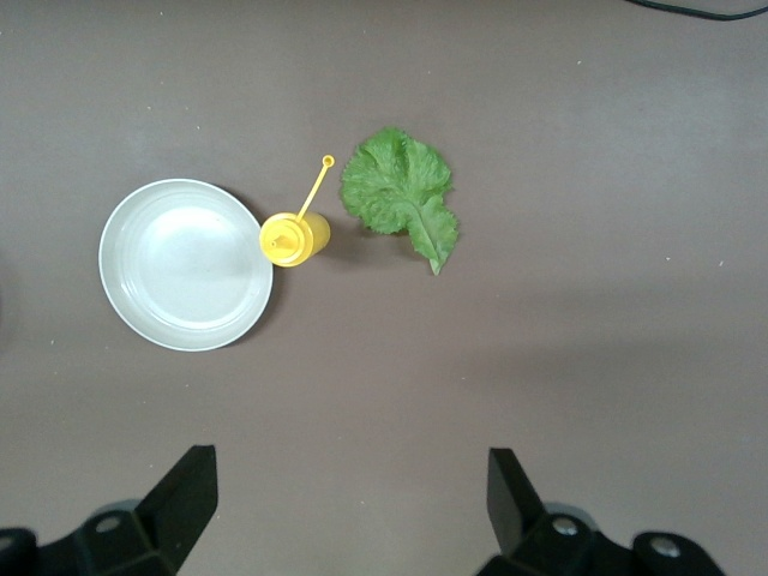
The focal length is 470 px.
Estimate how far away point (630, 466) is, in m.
0.596
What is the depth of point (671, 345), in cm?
56.8
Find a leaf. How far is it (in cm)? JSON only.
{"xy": [396, 179], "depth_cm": 51.8}
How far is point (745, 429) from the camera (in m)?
0.588
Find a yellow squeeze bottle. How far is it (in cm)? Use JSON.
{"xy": [292, 239], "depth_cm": 40.1}
